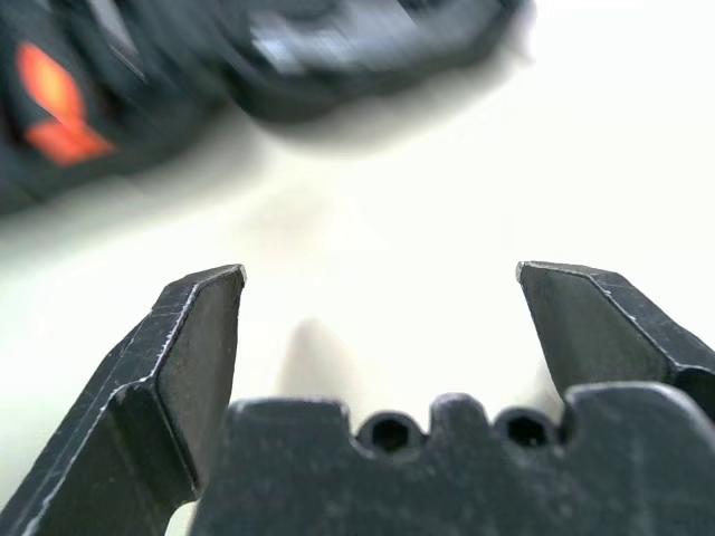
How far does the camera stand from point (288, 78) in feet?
0.515

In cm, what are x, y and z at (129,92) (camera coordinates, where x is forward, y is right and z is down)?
(14.9, -7.5, -5.9)

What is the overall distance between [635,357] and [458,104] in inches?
5.70

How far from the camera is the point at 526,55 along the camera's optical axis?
20.6 centimetres

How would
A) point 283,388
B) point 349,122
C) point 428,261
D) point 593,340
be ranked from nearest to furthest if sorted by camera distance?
point 593,340
point 283,388
point 428,261
point 349,122

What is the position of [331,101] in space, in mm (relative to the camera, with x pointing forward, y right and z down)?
(164, -7, -61)

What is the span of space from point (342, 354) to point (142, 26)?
139 millimetres

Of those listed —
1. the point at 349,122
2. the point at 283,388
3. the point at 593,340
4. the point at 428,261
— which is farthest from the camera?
the point at 349,122

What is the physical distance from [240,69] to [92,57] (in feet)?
0.165

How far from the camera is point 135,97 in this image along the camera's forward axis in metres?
0.148

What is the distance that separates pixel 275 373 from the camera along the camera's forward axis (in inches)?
4.70

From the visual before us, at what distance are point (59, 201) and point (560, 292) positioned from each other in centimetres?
14.2

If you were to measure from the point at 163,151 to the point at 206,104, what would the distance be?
22 mm

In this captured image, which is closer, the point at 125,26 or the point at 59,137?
the point at 59,137

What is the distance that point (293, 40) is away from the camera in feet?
0.544

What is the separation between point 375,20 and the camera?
176mm

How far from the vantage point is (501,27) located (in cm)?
18.3

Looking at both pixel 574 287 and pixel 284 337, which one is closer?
pixel 574 287

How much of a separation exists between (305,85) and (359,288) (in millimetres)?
77

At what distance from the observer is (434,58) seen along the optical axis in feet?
0.568

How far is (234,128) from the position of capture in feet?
0.531

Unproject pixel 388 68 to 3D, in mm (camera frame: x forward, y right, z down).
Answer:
(164, 14, -73)

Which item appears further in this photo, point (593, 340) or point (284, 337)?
point (284, 337)
